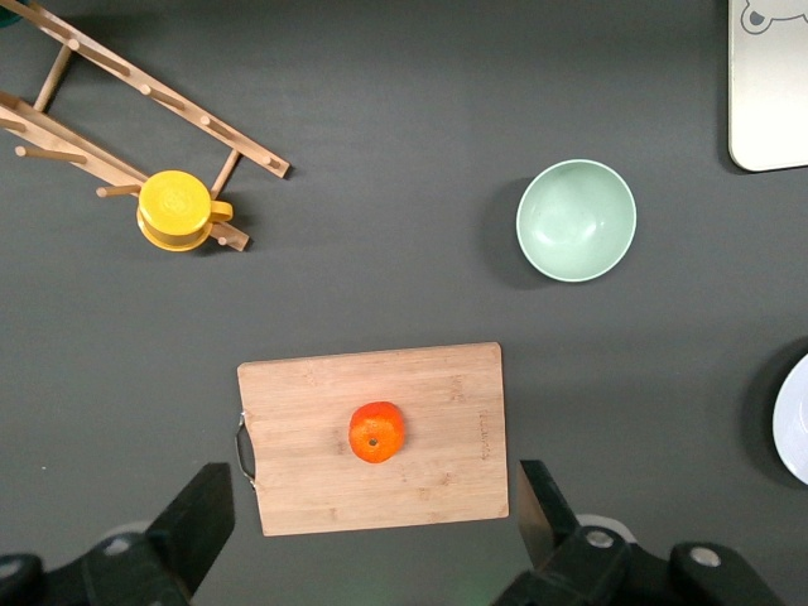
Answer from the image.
Measuring in pixels up from the bottom edge of the photo, is the orange at (376, 432) at a lesser height than the yellow cup?
Answer: yes
Would a small rightward step of the gripper, as seen by the wrist camera, shrink its side-to-side gap to the yellow cup?
Answer: no
Which side edge, right or left, would the yellow cup leave the frame through if it took the shortest horizontal path out?
Answer: left
